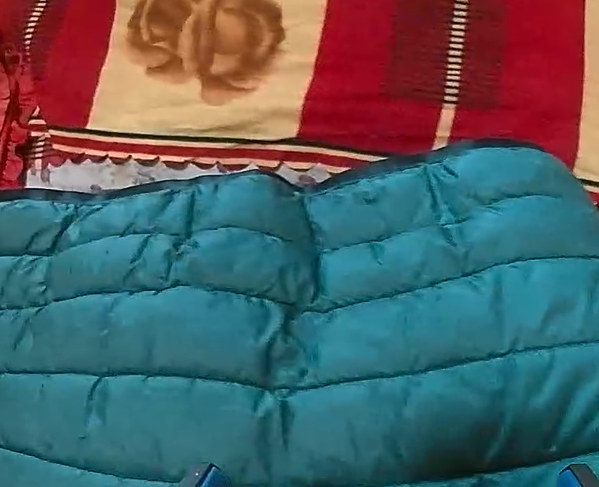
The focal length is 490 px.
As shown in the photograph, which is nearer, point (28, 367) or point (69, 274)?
point (28, 367)

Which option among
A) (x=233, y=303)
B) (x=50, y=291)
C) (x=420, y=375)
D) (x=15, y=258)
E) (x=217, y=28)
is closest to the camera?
(x=420, y=375)

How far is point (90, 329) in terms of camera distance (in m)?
0.214

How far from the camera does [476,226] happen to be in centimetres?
22.2

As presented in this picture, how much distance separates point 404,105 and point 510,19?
152mm

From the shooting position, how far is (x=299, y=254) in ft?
0.806

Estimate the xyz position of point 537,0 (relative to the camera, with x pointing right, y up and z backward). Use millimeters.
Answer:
(233, 272, -430)

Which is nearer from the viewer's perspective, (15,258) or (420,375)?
(420,375)

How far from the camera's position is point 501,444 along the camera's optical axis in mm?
153

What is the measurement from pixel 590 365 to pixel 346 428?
0.098 metres

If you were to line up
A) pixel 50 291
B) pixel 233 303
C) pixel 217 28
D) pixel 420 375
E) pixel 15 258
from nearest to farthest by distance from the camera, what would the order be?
pixel 420 375 < pixel 233 303 < pixel 50 291 < pixel 15 258 < pixel 217 28

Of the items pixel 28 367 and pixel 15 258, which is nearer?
pixel 28 367

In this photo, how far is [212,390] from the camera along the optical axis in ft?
0.612

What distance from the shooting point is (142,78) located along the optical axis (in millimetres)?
538

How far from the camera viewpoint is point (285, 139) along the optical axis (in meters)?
0.495

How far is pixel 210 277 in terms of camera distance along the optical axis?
22.4 cm

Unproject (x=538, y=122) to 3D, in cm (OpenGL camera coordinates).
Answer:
(23.0, 13.1, -43.7)

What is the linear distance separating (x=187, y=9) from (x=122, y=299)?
42.4 centimetres

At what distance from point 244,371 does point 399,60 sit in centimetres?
38.5

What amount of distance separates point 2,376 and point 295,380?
160 mm

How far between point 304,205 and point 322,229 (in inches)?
0.94

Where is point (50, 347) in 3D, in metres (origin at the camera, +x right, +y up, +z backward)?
(-0.126, -0.045, -0.217)

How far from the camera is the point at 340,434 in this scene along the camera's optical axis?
0.173 m
